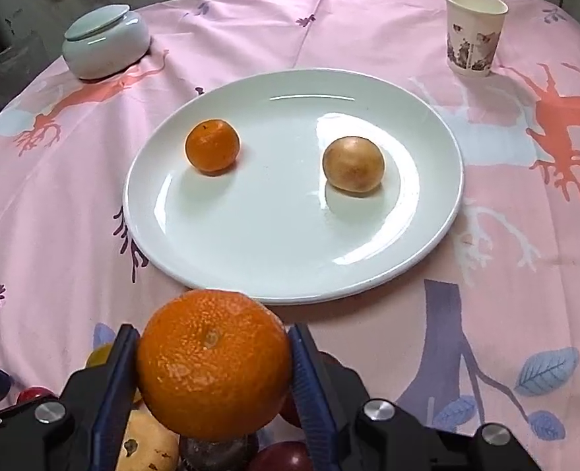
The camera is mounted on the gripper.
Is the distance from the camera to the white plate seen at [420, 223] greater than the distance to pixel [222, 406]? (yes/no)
yes
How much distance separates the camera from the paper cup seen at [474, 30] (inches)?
14
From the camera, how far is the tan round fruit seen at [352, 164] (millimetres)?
280
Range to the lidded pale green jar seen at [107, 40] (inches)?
19
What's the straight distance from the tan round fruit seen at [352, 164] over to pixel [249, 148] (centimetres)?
11
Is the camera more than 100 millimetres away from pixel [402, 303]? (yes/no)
yes
